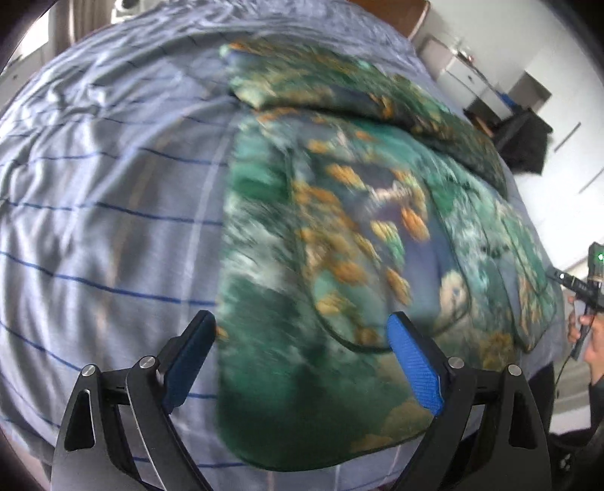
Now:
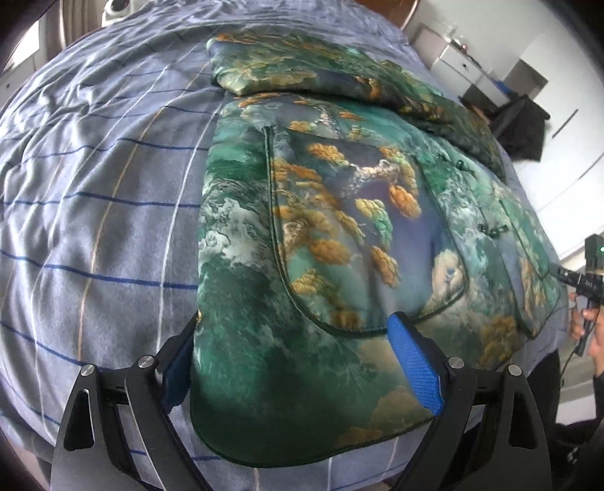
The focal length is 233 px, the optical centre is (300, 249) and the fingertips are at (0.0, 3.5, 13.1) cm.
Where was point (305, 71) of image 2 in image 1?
[322, 87]
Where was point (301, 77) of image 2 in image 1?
[319, 94]
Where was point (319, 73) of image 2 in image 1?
[335, 90]
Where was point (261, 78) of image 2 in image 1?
[280, 93]
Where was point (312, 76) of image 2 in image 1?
[328, 93]
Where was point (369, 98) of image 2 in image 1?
[383, 118]
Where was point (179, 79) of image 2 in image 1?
[195, 87]
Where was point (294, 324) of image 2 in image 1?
[319, 343]
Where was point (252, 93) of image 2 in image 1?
[269, 108]
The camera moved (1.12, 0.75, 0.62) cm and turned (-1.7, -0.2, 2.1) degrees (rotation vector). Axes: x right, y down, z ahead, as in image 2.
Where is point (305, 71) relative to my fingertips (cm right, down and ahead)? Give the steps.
Same point in image 1: (322, 87)
Lens distortion: too large to triangulate
Estimated depth ≈ 20.0 cm
Right of the camera ≈ 0.6 cm
Down from the camera ≈ -19.5 cm
From the fingertips = (right, down, depth) − fingertips = (0.6, -19.5, 20.0) − (0.0, 3.5, 13.1) = (0.6, -23.0, 6.9) cm
Is that point where the fingertips would close? no
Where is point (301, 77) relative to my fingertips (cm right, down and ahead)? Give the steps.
Same point in image 1: (319, 94)
Lens distortion: too large to triangulate
Estimated depth ≈ 19.0 cm
Right of the camera ≈ 0.2 cm
Down from the camera ≈ -17.5 cm
From the fingertips = (right, down, depth) − fingertips = (0.2, -17.5, 19.0) − (0.0, 3.5, 13.1) = (0.2, -21.0, 5.9) cm
Is that point where the fingertips would close? no
